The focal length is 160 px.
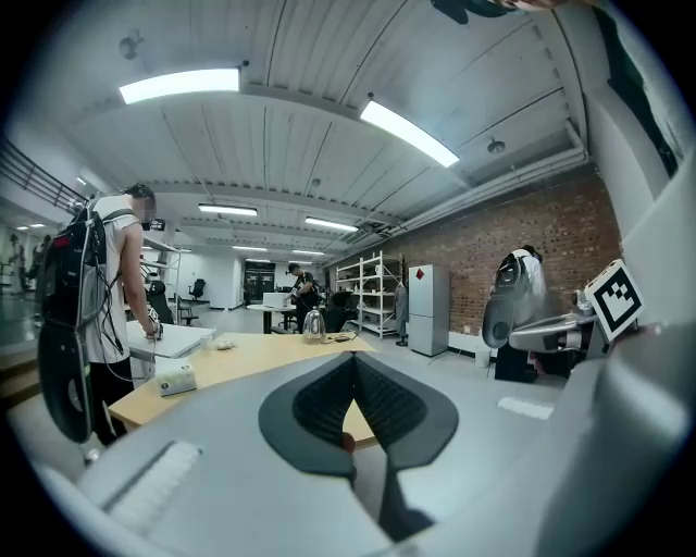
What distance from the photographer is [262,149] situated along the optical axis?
1.682 metres

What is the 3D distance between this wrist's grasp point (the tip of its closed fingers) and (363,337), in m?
3.713

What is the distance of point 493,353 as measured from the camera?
5.960 feet

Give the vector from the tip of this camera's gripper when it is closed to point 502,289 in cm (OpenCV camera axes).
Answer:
(136.2, 9.3, 104.6)

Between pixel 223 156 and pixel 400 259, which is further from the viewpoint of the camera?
pixel 400 259

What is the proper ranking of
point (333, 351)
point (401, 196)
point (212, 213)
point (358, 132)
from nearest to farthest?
point (333, 351) → point (358, 132) → point (401, 196) → point (212, 213)

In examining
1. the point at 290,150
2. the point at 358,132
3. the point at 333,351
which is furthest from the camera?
the point at 290,150

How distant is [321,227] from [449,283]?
3544mm

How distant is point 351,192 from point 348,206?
1.529ft

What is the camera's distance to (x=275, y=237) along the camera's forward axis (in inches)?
194.78

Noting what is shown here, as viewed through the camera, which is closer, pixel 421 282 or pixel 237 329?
pixel 421 282

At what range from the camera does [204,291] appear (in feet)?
15.130

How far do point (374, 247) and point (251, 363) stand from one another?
446.7 cm

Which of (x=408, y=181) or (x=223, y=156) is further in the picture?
(x=408, y=181)

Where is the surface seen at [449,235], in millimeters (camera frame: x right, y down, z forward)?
(1830, -708, 2720)

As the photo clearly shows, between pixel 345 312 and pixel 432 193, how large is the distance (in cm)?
266.5

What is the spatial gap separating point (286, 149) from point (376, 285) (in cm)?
358.9

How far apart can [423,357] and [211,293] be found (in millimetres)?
6471

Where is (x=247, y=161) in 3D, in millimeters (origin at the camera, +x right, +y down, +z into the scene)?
(-1474, -1606, 1838)

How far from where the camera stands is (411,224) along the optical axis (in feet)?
10.549

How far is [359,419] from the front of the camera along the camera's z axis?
1.142ft

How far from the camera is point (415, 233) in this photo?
11.318 ft

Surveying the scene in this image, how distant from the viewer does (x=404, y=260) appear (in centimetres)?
373.9

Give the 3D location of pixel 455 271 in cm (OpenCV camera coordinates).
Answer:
(184.2, -4.1, 260.4)

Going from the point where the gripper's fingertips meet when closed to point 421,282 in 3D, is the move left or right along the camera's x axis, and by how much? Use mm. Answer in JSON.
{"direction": "right", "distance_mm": 1162}

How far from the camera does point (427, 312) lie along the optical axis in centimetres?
242.3

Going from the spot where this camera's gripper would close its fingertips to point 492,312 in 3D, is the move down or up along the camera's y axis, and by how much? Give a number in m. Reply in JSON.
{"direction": "down", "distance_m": 0.290}
